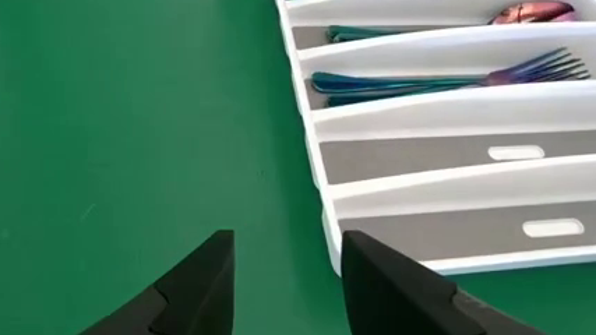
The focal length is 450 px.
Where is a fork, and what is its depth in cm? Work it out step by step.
Position in the image: (556, 66)
Edges: (316, 89), (583, 63)
Span in pixels = √((583 - 316)² + (89 - 63)²) = 268 px
Physical span ≈ 21.5 cm
Depth = focal length × physical span / span in pixels = 450 × 21.5 / 268 = 36.1 cm
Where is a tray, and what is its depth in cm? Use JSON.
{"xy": [503, 177], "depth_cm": 28.2}
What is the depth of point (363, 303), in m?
0.090
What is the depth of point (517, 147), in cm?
32.0
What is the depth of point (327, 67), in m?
0.340
